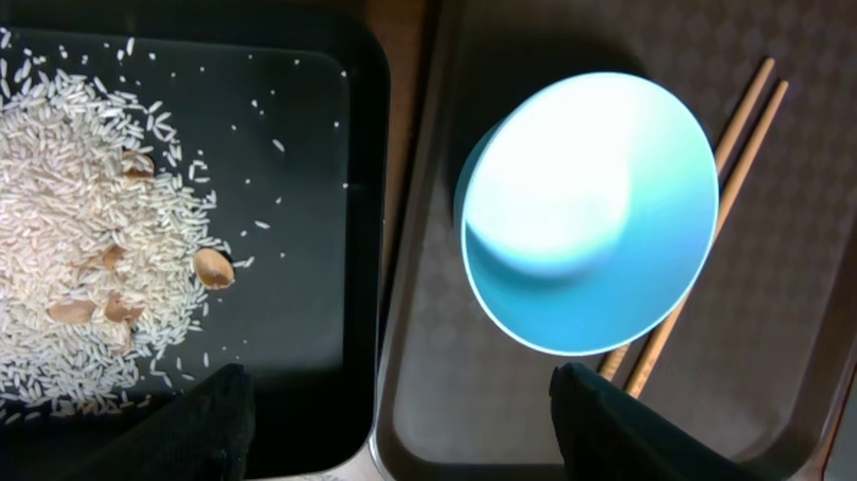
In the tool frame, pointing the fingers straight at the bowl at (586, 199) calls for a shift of 96mm to the right and 22mm down.
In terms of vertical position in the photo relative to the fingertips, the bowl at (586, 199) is further up.
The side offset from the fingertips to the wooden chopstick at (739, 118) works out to 185mm to the right.
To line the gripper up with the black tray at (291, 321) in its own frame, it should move 51mm to the left and 68mm down.
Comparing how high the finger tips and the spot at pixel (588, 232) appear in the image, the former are lower.
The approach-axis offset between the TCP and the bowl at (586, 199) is 150mm.
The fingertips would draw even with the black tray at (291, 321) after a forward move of 108mm.
